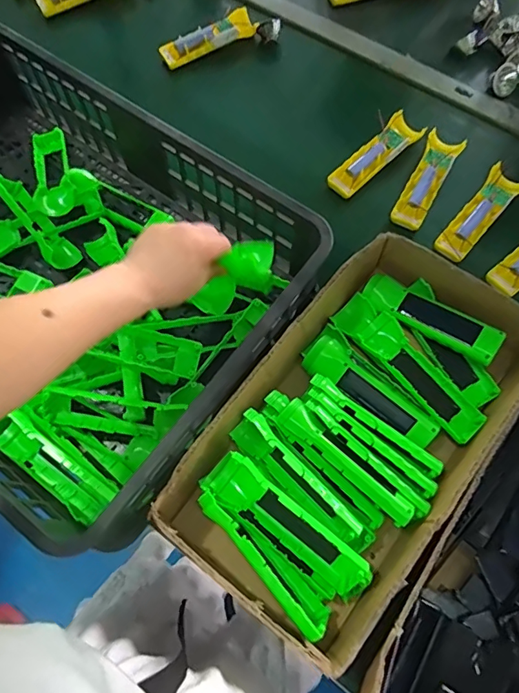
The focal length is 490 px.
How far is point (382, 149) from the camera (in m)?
0.695
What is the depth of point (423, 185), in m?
0.678
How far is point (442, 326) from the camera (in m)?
0.545
